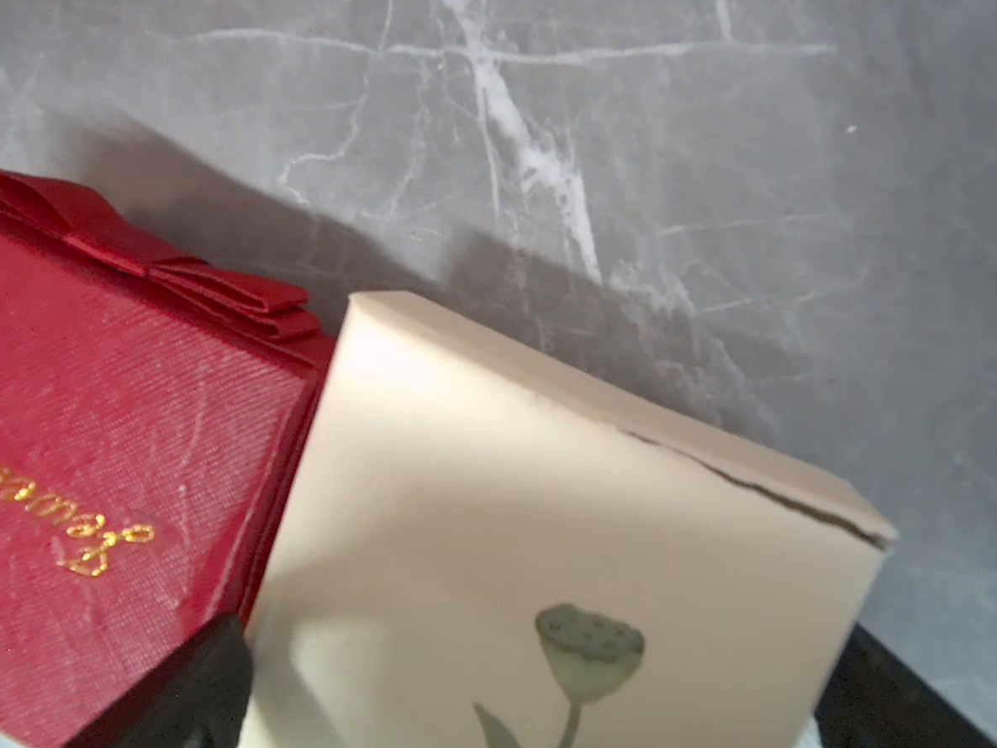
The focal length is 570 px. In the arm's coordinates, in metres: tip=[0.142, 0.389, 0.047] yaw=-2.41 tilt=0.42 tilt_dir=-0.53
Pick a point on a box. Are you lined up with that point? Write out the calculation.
Box: at (87, 383)
Going straight down, the gripper lands at: (550, 550)
Gap right in the image ≈ -0.077 m
Gap up in the image ≈ 0.040 m
Image right, in the arm's axes = (cos(yaw), sin(yaw)) = (cos(-2.41), sin(-2.41)) = (-0.744, -0.668)
Image up, in the arm's axes = (-sin(yaw), cos(yaw)) = (0.668, -0.744)
Move = gap right * image right + gap up * image up = -0.077 * (-0.744, -0.668) + 0.040 * (0.668, -0.744) = (0.084, 0.022) m
Goal = tip + move = (0.142, 0.389) + (0.084, 0.022) = (0.226, 0.411) m
Length of the move = sqrt(0.084^2 + 0.022^2) = 0.087 m
Lined up (within 0.02 m)? 0.087 >= 0.02, so no
